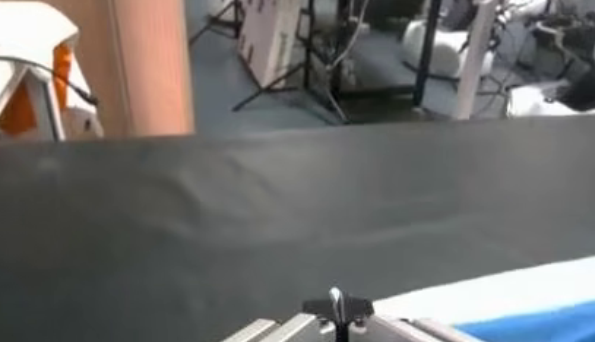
The depth at the surface at (528, 111) is 2.0 meters.
The surface at (293, 285) lies at a distance from the surface at (199, 15) of about 3.7 meters.
By my estimate, the surface at (442, 53) is 2.8 meters from the camera.
The depth at the surface at (167, 59) is 1.5 meters.
Along the camera's viewing axis, the surface at (293, 285) is 0.4 meters out.
Along the camera's viewing axis, the surface at (231, 183) is 0.5 meters out.
The z-distance from the camera to the surface at (199, 15) is 3.8 meters.
The surface at (567, 335) has a depth from the camera of 0.3 meters.
